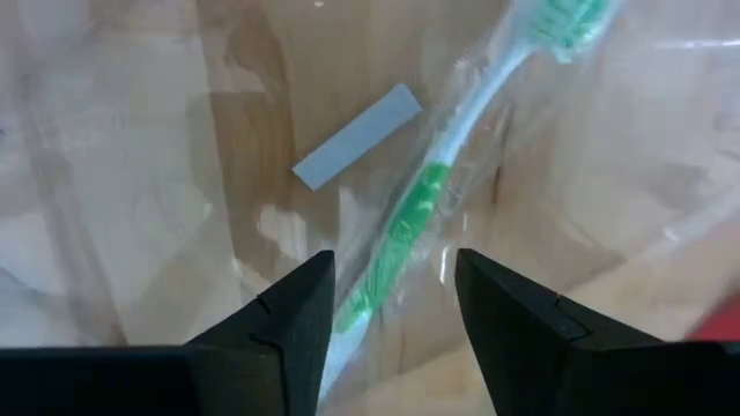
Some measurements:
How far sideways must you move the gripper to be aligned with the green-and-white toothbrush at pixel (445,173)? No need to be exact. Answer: Right by 12mm
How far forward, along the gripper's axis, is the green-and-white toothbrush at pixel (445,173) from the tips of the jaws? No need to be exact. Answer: 11mm
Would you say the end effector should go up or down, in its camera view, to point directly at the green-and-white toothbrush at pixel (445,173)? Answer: Up
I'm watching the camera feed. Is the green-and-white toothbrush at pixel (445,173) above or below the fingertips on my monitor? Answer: Above
